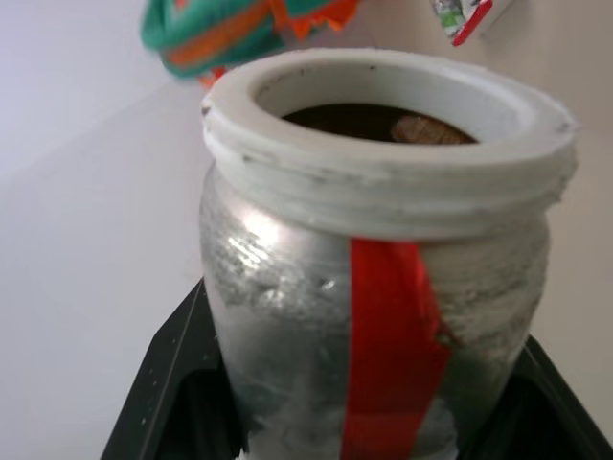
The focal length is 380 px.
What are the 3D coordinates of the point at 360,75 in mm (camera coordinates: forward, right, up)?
(62, 9, 26)

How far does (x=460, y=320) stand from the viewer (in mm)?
56

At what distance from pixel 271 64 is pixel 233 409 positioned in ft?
0.190

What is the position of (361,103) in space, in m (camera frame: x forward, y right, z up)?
(0.066, 0.010, 0.022)

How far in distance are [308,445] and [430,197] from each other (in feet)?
0.138

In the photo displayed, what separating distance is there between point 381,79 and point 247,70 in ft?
0.072

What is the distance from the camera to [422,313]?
55 mm

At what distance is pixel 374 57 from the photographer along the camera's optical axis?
0.199 ft

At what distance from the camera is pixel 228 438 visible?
0.211 ft

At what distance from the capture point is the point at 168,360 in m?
0.060

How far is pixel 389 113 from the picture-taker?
6.6 centimetres

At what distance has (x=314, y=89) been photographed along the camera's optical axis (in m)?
0.063

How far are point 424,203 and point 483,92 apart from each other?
0.022 m

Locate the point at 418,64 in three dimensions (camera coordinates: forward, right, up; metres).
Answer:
(0.060, 0.018, 0.027)

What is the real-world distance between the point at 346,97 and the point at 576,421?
0.208ft

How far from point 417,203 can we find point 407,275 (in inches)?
0.41

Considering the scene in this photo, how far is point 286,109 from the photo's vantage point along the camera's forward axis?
0.063 metres

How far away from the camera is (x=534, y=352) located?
0.216ft
